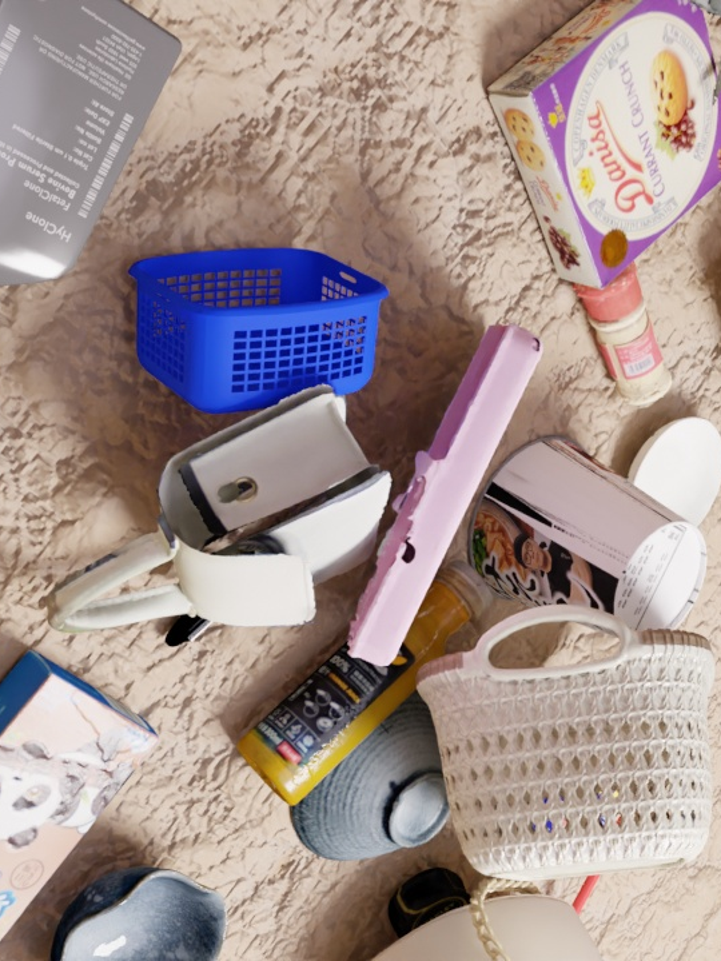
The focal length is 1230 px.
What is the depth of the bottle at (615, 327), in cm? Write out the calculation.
Endpoints: (607, 285), (650, 405)
Real span ≈ 8.6 cm
Span in pixels = √((650 - 607)² + (405 - 285)²) = 127 px
Depth = focal length × real span / span in pixels = 1230 × 8.6 / 127 = 83.3 cm
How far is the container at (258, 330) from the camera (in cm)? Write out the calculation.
Endpoints: (136, 321), (388, 294)
Real span ≈ 12.8 cm
Span in pixels = √((388 - 136)² + (321 - 294)²) = 253 px
Depth = focal length × real span / span in pixels = 1230 × 12.8 / 253 = 62.2 cm
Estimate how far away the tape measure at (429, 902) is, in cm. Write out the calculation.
Endpoints: (387, 916), (462, 879)
Real span ≈ 6.2 cm
Span in pixels = √((462 - 387)² + (916 - 879)²) = 84 px
Depth = focal length × real span / span in pixels = 1230 × 6.2 / 84 = 90.8 cm
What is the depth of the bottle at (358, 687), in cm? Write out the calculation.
Endpoints: (260, 778), (474, 571)
Real span ≈ 19.0 cm
Span in pixels = √((474 - 260)² + (778 - 571)²) = 298 px
Depth = focal length × real span / span in pixels = 1230 × 19.0 / 298 = 78.4 cm
